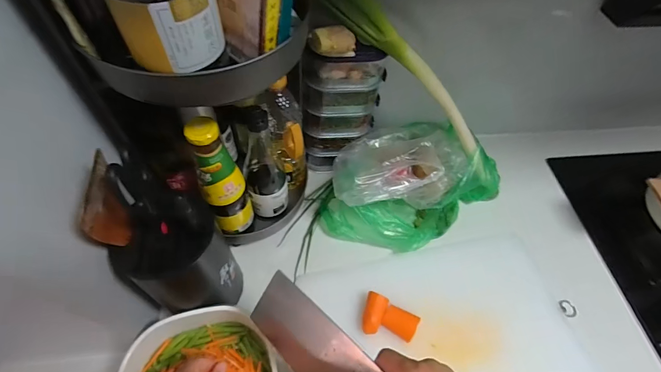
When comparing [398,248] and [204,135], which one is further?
[398,248]

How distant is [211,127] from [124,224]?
0.15 m

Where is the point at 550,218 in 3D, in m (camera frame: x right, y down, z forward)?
(0.467, 0.070, 0.746)

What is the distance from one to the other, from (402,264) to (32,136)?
1.949 ft

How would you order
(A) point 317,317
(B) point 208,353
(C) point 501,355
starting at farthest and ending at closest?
1. (C) point 501,355
2. (B) point 208,353
3. (A) point 317,317

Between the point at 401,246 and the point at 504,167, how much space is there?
0.40m

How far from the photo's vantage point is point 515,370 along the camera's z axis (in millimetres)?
575

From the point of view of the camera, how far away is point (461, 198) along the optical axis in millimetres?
713

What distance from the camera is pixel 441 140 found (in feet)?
1.97

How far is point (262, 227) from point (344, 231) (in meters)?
0.15

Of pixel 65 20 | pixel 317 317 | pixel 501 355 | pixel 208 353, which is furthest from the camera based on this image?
pixel 501 355

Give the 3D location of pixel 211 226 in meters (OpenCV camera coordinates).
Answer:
(-0.152, 0.051, 0.434)

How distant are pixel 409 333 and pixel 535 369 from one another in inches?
8.82

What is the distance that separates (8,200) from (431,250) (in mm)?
648

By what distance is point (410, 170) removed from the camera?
683 mm

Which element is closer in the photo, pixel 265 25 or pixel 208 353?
pixel 265 25

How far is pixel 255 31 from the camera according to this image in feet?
1.03

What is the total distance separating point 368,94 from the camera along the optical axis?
600 mm

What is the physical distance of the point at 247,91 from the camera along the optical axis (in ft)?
1.24

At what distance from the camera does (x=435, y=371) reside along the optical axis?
0.32 m

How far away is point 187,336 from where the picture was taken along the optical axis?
513mm

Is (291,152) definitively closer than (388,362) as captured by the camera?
No

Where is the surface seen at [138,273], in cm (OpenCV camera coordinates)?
(-23.6, 10.8, 41.7)
